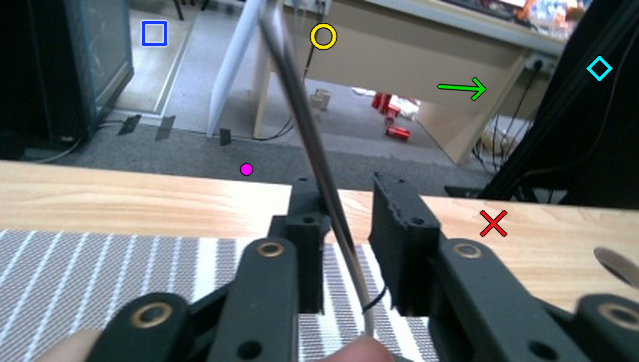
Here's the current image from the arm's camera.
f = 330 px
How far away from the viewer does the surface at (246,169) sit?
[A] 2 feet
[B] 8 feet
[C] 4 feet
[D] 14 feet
C
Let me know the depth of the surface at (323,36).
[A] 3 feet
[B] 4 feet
B
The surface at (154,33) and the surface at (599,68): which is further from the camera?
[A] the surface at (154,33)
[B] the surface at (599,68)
A
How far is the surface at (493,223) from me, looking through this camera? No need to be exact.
1 foot
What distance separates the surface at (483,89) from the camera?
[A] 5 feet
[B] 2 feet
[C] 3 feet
A
